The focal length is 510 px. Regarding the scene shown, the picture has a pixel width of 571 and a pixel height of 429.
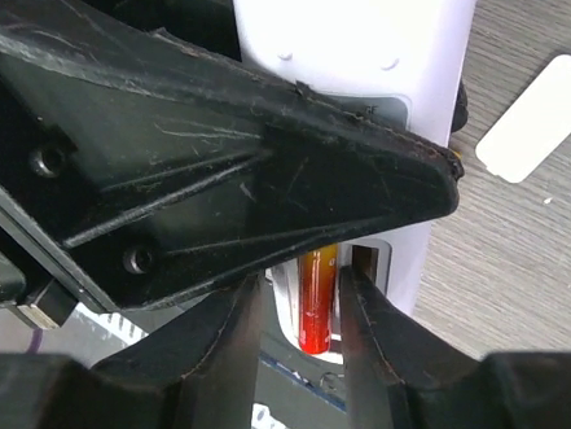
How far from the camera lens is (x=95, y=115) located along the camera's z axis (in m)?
0.099

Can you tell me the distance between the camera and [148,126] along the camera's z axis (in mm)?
98

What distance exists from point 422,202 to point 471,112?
0.528 ft

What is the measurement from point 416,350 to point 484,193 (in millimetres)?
186

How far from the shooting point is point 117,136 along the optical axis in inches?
3.99

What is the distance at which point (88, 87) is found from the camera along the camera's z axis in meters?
0.094

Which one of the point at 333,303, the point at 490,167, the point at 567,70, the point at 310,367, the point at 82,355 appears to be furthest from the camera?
the point at 82,355

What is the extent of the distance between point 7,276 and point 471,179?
0.206 meters

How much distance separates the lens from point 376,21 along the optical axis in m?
0.082

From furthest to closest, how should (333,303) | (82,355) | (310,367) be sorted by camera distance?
(82,355) > (310,367) > (333,303)

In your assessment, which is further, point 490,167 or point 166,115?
point 490,167

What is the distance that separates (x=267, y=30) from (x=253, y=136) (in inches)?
0.74

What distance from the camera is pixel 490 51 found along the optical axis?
0.224 m

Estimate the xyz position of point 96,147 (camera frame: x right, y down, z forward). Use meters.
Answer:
(-0.038, -0.014, 0.104)

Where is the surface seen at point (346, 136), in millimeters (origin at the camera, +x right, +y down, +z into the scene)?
(11, -14, 89)

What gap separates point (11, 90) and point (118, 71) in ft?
0.093

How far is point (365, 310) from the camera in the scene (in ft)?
0.338

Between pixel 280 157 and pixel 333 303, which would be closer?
pixel 280 157

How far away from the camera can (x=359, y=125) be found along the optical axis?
9.1 cm

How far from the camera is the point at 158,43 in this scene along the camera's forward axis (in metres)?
0.090

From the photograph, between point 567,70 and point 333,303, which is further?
point 567,70

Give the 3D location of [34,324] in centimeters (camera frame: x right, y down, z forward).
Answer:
(-5.8, 2.6, 12.0)

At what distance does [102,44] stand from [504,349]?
263mm
